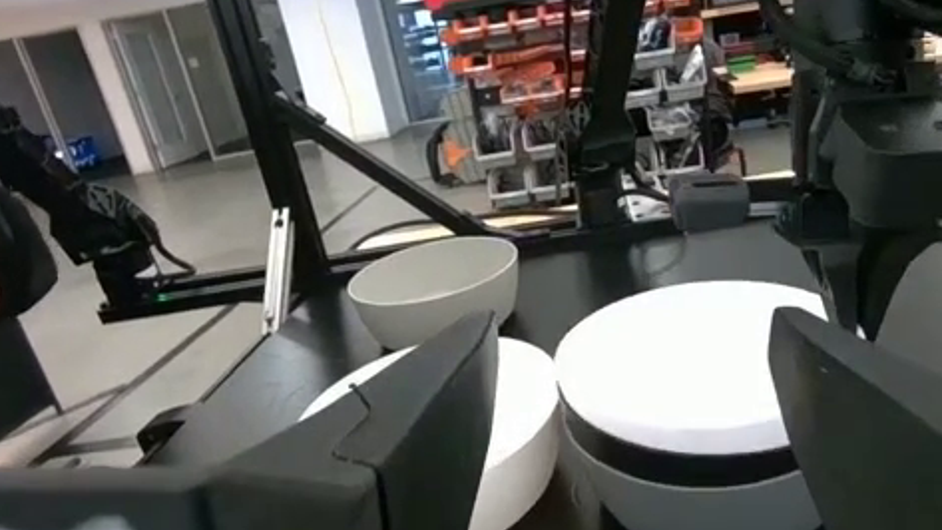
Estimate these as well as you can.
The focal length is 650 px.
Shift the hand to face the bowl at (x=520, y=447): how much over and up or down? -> Correction is 0.037 meters left and 0.176 meters down.
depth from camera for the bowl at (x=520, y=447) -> 0.343 meters, roughly.
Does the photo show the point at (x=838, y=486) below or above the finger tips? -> The point at (x=838, y=486) appears below the finger tips in the photo.
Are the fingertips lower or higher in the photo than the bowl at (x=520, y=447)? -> In the photo, the fingertips appear higher than the bowl at (x=520, y=447).
